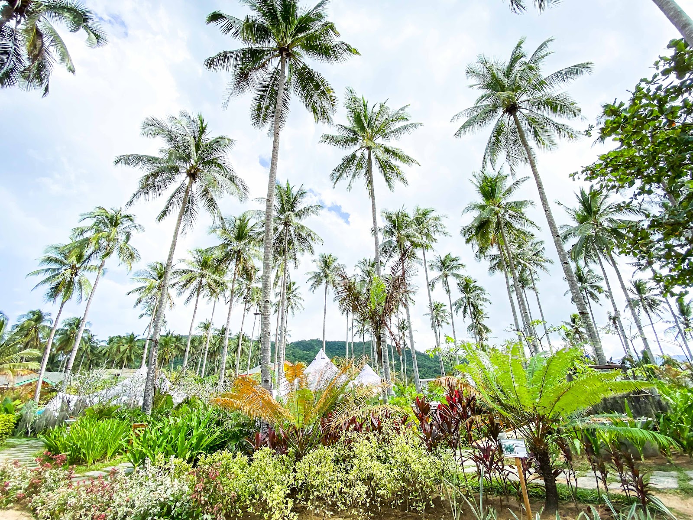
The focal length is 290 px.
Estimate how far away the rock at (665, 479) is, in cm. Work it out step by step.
Edges: (649, 479), (677, 479)
Physical size: about 38.5 cm
Size in the image = 677 - 649 = 28 px
Depth = focal length * physical size / size in the image = 290 * 38.5 / 28 = 398.8 cm
